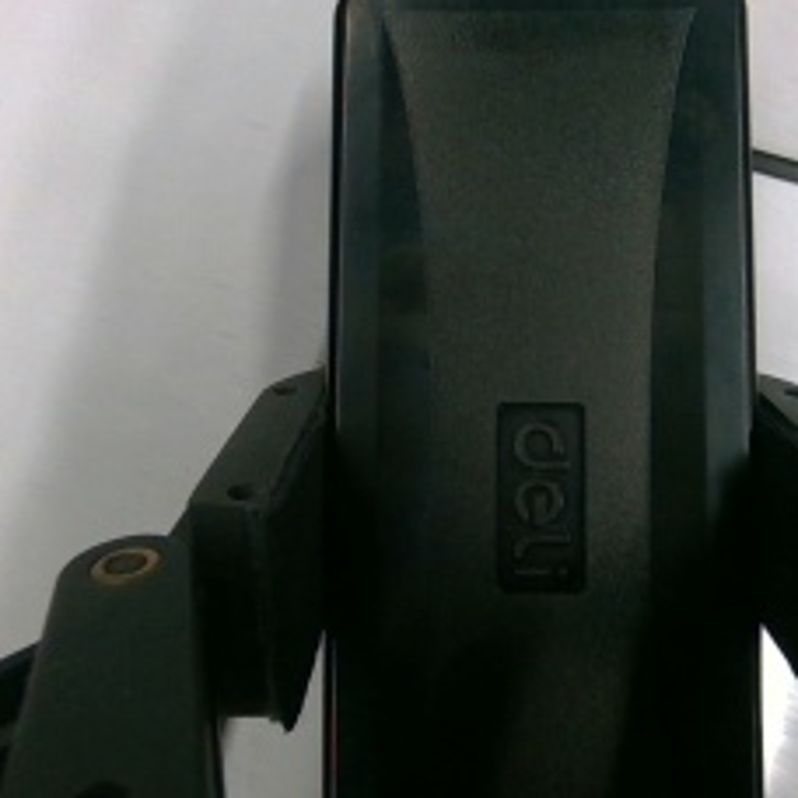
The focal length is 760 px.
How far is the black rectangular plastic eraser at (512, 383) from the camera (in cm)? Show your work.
Real size ≈ 4.4 cm
Endpoints: (334, 383), (750, 383)
Apparent size = 750 - 334 = 416 px
Depth = focal length × real size / apparent size = 760 × 4.4 / 416 = 8.0 cm
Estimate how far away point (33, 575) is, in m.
0.131
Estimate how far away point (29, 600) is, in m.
0.131
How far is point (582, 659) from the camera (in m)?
0.077
